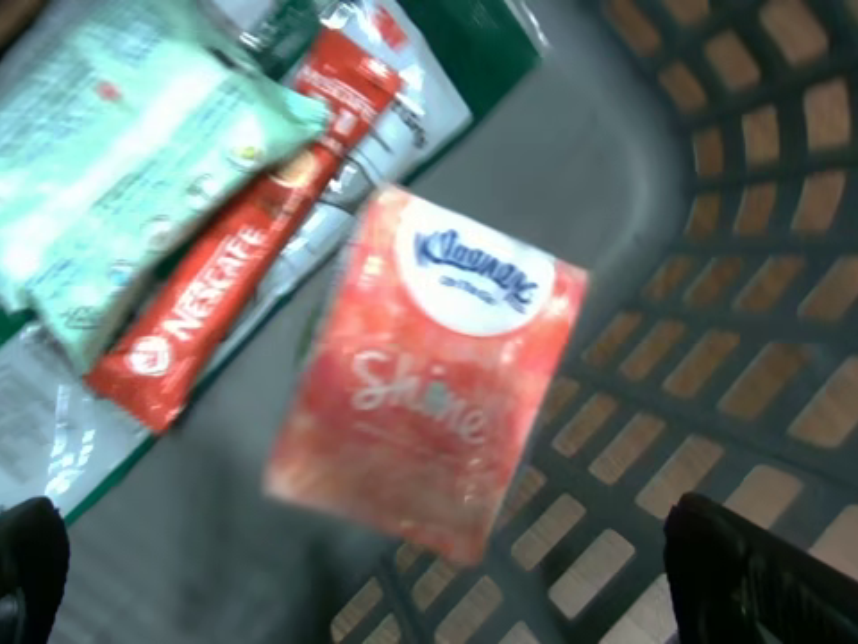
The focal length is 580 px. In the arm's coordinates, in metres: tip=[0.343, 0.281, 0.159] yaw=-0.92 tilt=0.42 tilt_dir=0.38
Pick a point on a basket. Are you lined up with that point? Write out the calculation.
Basket: pixel (748, 392)
Where the gripper would land: (348, 472)
Gap right in the picture ≈ 0.112 m
Gap up in the picture ≈ 0.012 m
Picture right, in the arm's axes = (cos(yaw), sin(yaw)) = (cos(-0.92), sin(-0.92)) = (0.606, -0.796)
Picture up, in the arm's axes = (-sin(yaw), cos(yaw)) = (0.796, 0.606)
Move = gap right × picture right + gap up × picture up = 0.112 × (0.606, -0.796) + 0.012 × (0.796, 0.606) = (0.077, -0.082) m
Goal = tip + move = (0.343, 0.281) + (0.077, -0.082) = (0.420, 0.199) m
Distance to move = √(0.077² + (-0.082)²) = 0.112 m
Lined up (within 0.02 m)? 0.112 ≥ 0.02, so no
